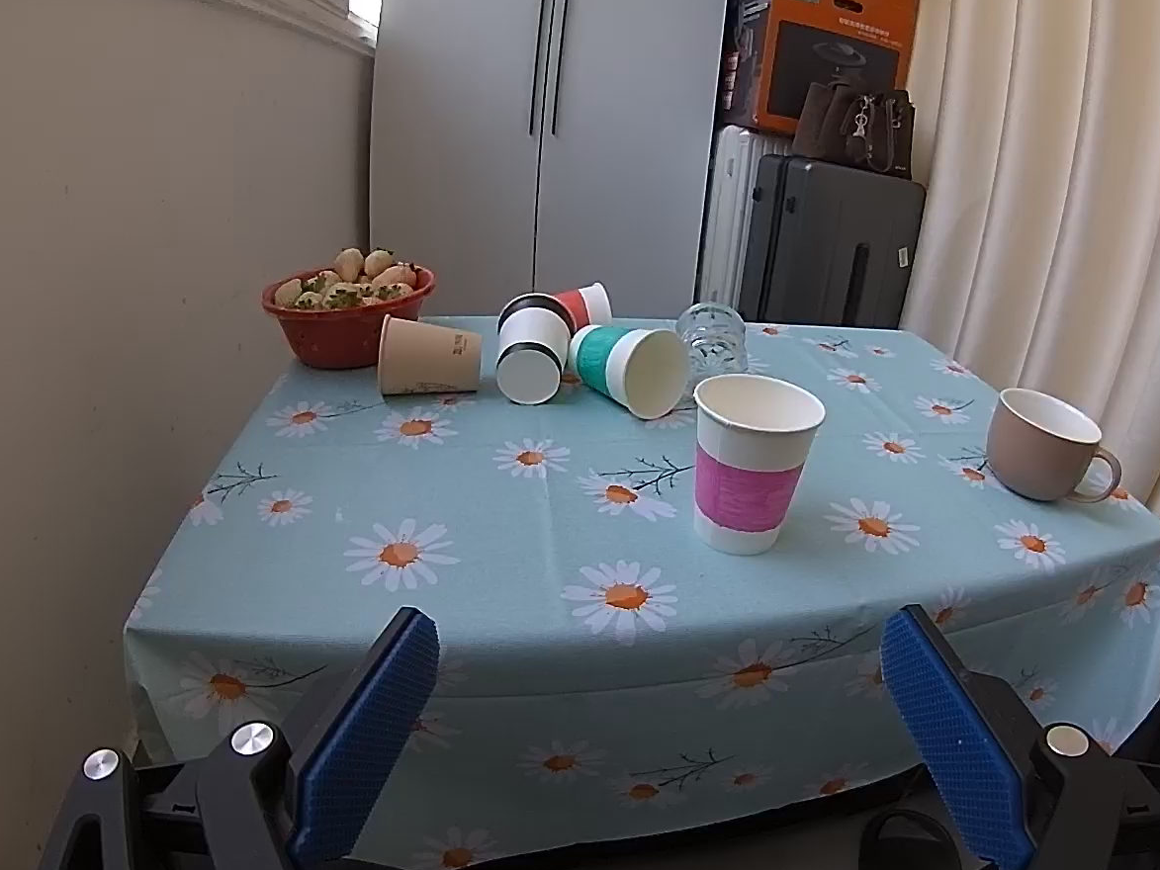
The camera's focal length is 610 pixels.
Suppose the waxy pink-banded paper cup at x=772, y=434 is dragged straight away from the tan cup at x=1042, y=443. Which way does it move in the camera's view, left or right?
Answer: left
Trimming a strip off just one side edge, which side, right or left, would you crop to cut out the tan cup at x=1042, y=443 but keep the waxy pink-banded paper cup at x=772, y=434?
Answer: right
